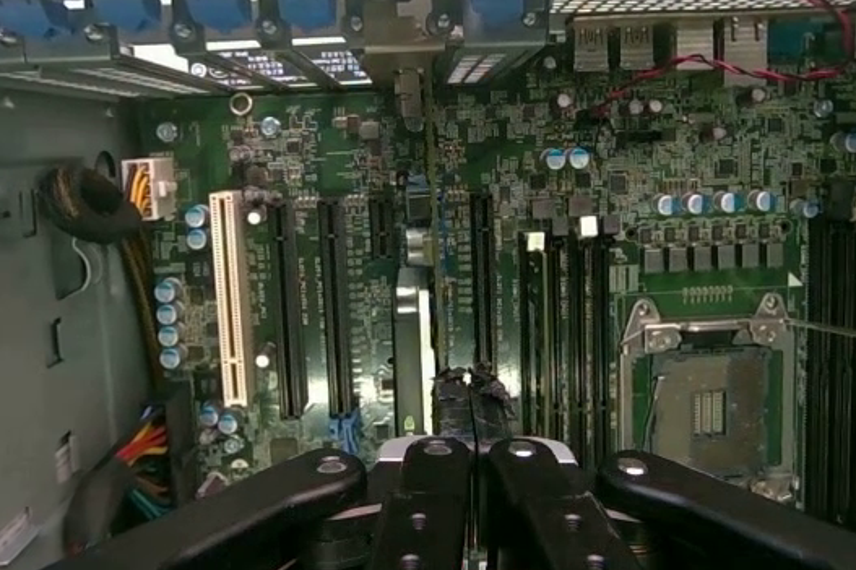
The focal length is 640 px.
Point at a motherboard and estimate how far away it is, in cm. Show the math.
Position in the image: (570, 242)
Opposite edges: (155, 266), (811, 273)
Size in the image = sqrt((811 - 155)**2 + (273 - 266)**2) = 656 px
Real size ~ 27.5 cm
Distance = focal length * real size / size in the image = 640 * 27.5 / 656 = 26.8 cm
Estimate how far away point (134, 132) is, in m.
0.256
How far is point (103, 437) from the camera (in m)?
0.230
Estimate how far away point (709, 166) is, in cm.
26.6
